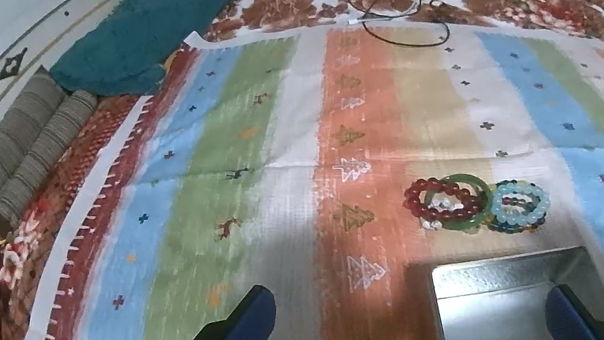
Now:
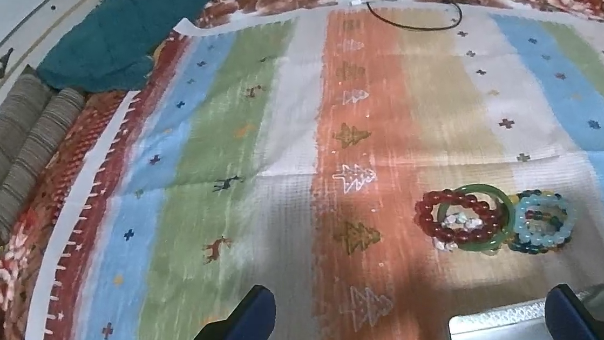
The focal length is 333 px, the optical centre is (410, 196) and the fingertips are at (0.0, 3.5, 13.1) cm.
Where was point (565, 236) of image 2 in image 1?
[539, 217]
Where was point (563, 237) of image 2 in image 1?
[537, 217]
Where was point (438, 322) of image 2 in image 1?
[424, 286]
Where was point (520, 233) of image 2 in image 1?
[497, 215]
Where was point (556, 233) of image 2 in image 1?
[530, 214]
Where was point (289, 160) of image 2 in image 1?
[293, 155]
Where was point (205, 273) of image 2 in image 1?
[216, 250]
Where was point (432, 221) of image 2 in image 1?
[419, 202]
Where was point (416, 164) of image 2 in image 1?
[406, 158]
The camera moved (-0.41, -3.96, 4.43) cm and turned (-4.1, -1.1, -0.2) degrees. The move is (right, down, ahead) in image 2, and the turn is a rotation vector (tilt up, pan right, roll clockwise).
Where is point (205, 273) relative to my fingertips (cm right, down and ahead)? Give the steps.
Match in image 1: (216, 250)
Lens distortion: too large to triangulate
Depth by eye ≈ 25.7 cm
Right of the camera ≈ -18.7 cm
Down from the camera ≈ 7.0 cm
Offset = (right, down, depth) − fingertips = (-18.7, 7.0, 25.7) − (0.0, 3.5, 13.1) = (-18.7, 3.5, 12.6) cm
Between the fingers? no
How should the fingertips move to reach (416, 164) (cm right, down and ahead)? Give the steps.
Match in image 1: (406, 158)
Lens distortion: small
Without the rotation = (406, 158) rotated by (4.1, 1.1, 0.2) degrees = (413, 134)
Disparity in y = 134 − 164 = -30 px
Pixels from centre = 134 − 196 = -62 px
Depth = (focal length × move down − pixels from centre × move ahead) ÷ disparity = (333 × (-3.96) − (-62) × 4.43) ÷ (-30) = (-1318.68 − (-274.66)) ÷ (-30) = -1044.02 ÷ (-30) = 34.8 cm
Right of the camera = (x − centre x) × depth ÷ focal length = (416 − 410) × 34.8 ÷ 333 = 0.6 cm
Down from the camera = (y − centre y) × depth ÷ focal length = (164 − 196) × 34.8 ÷ 333 = -3.3 cm
Offset = (right, down, depth) − fingertips = (0.6, -3.3, 34.8) − (0.0, 3.5, 13.1) = (0.6, -6.8, 21.7) cm
Between the fingers? no
